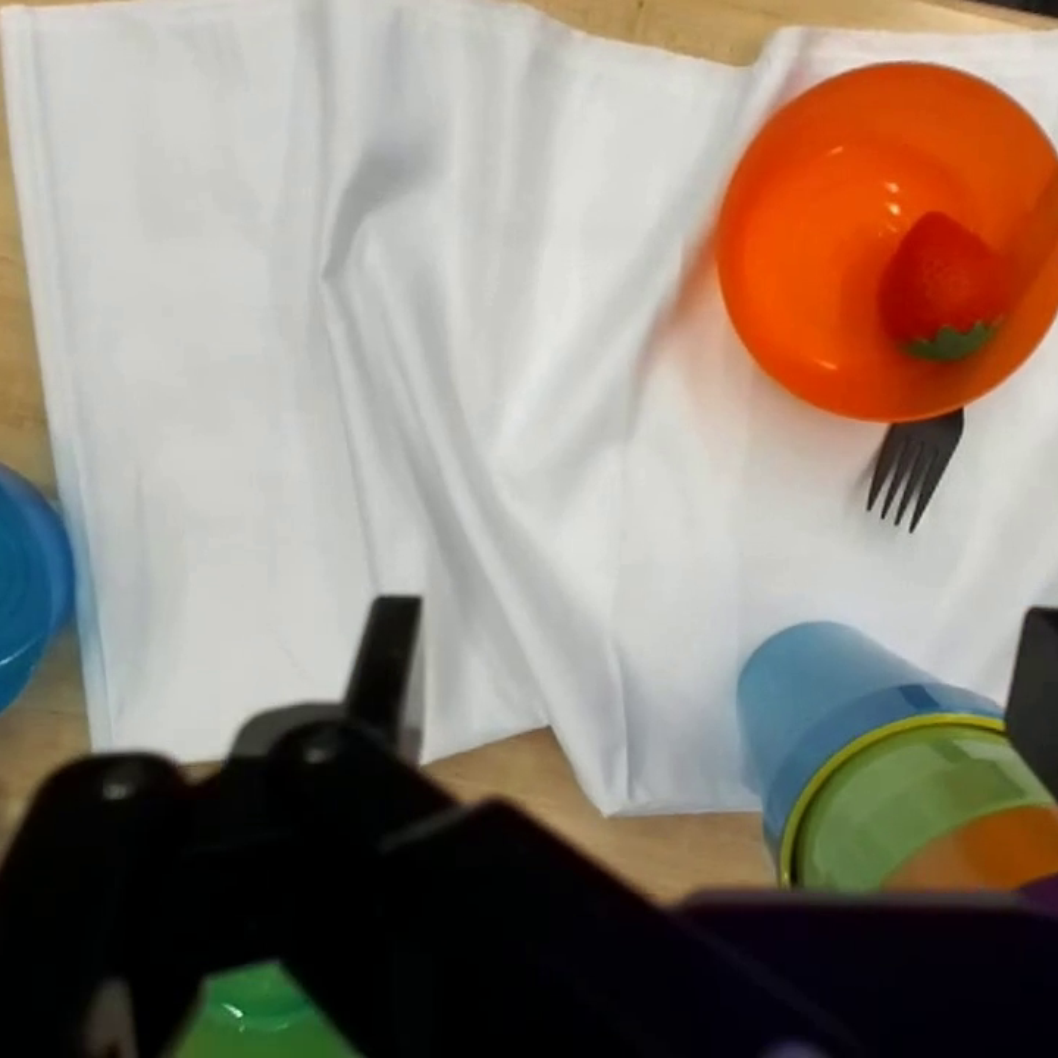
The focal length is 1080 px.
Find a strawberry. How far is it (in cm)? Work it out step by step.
Pixel: (941, 288)
Opposite edges: (890, 259), (995, 329)
Size in pixels = √((995 − 890)² + (329 − 259)²) = 126 px
Actual size ≈ 4.4 cm
Distance = focal length × actual size ÷ size in pixels = 1080 × 4.4 ÷ 126 = 37.7 cm
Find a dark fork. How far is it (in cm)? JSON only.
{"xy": [920, 443], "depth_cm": 41.2}
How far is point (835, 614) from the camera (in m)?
0.425
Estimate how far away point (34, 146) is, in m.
0.417
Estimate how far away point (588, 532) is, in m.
0.426
